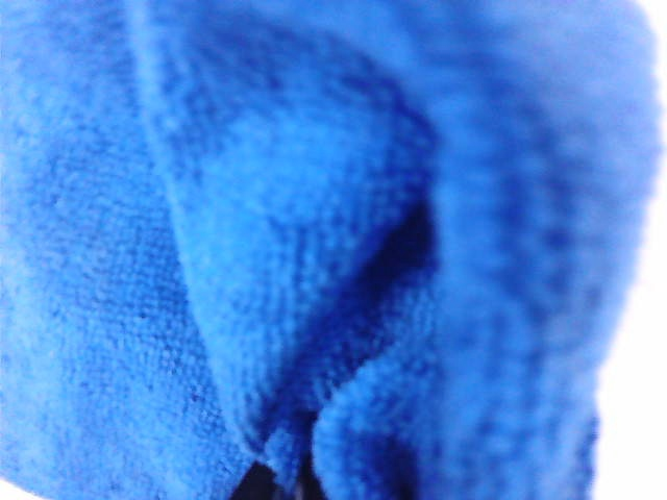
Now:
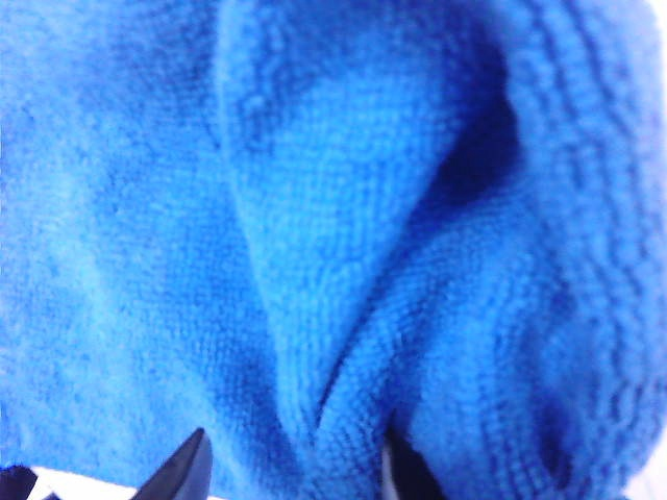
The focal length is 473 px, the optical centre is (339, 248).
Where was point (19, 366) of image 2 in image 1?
out of view
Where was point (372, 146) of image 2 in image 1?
moved
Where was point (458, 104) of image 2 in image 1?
moved
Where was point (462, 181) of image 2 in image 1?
moved
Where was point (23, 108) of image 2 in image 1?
out of view
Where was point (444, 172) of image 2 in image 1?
moved
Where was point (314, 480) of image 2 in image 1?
out of view
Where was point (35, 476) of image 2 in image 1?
out of view
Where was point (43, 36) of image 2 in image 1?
out of view
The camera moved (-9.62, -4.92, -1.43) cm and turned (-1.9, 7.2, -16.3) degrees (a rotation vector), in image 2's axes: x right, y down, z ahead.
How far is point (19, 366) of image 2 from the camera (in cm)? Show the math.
Same point in image 1: out of view, so can't triangulate
Depth by eye ~ 13.8 cm
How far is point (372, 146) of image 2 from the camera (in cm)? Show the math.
Same point in image 1: it moved, so can't triangulate
Depth by eye ~ 8.0 cm
